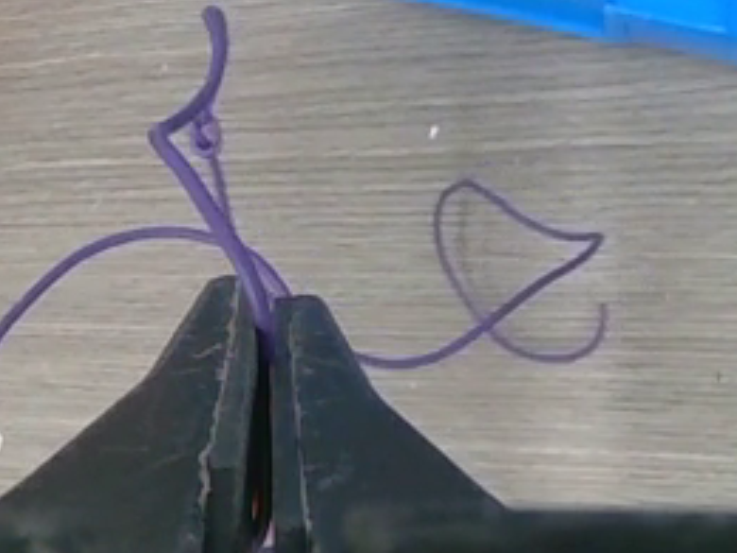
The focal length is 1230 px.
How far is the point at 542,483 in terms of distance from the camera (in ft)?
1.12

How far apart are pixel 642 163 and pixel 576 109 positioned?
0.02m

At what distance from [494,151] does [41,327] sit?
157mm

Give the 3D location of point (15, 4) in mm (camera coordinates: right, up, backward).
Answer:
(-122, 94, -411)

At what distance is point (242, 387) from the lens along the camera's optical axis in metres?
0.11

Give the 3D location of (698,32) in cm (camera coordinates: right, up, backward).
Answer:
(7.7, 5.8, -29.1)

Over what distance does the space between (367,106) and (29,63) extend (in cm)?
12.3

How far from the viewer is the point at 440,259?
0.36m

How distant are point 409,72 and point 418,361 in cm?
8.5

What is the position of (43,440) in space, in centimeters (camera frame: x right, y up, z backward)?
(-10.4, -5.2, -39.2)

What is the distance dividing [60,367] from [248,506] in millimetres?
310

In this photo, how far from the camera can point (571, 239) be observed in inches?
13.61

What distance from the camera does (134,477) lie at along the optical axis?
0.09m

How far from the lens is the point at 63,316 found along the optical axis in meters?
0.39

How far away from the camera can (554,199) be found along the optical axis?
1.142 feet

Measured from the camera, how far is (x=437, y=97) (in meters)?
0.36

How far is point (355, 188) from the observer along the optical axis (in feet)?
1.20
